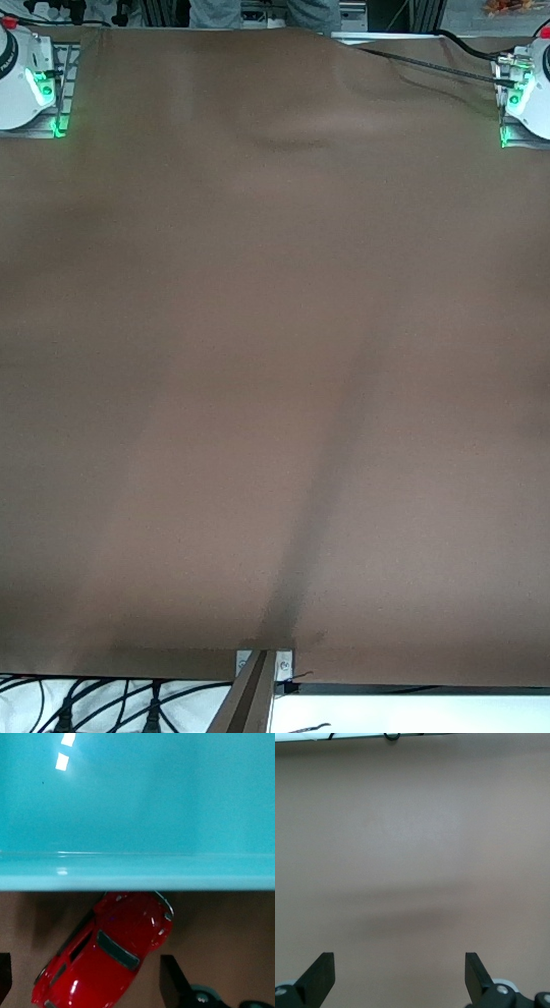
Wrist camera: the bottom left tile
Q: The red beetle toy at (106, 962) is to the right of the end effector, true?
A: Yes.
Q: Work out how far the red beetle toy at (106, 962) is from the camera's viewpoint. Roughly is fine.
A: Roughly 148 mm.
